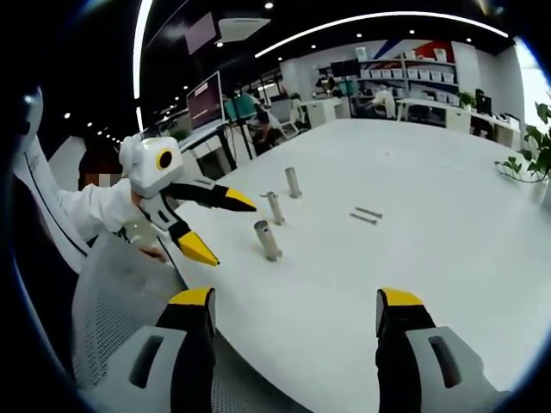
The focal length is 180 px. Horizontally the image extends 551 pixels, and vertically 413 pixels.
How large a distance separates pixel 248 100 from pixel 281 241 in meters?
1.848

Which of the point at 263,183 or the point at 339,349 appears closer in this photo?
the point at 339,349

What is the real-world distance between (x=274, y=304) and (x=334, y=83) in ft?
15.458

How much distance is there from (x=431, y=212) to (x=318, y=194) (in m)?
0.235

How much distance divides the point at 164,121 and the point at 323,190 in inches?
213.85

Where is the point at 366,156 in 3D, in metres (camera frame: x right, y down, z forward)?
(0.237, -0.164, 0.495)

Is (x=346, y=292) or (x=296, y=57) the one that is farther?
(x=296, y=57)

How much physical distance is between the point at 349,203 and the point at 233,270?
237 mm

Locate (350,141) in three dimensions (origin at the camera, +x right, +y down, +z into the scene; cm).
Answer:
(24.3, -26.4, 63.4)

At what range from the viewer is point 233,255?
0.973 ft

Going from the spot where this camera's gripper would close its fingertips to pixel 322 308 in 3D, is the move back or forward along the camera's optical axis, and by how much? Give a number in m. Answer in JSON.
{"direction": "forward", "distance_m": 0.062}

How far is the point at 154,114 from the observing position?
3.506 meters

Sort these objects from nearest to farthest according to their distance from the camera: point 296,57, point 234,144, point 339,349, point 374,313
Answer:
1. point 339,349
2. point 374,313
3. point 234,144
4. point 296,57

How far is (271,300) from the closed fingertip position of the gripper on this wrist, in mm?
103

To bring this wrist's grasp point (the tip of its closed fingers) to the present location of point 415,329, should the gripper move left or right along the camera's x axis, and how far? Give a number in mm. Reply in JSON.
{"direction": "right", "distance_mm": 54}

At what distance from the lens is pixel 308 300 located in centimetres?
20.1

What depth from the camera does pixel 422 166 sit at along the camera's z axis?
1.242 feet

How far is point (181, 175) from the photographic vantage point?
0.232m

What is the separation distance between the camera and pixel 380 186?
353 mm

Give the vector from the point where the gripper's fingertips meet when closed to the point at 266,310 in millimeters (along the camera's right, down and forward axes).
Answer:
(-30, 61, 76)

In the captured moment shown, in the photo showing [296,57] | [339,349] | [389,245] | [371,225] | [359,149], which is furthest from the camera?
[296,57]

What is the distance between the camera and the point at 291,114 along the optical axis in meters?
2.545

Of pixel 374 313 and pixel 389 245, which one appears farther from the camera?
pixel 389 245

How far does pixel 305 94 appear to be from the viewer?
4746 millimetres

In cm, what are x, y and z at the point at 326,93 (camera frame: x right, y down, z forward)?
(99.9, -297.0, 386.6)

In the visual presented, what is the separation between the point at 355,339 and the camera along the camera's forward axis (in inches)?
5.74

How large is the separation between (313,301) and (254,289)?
3.28 inches
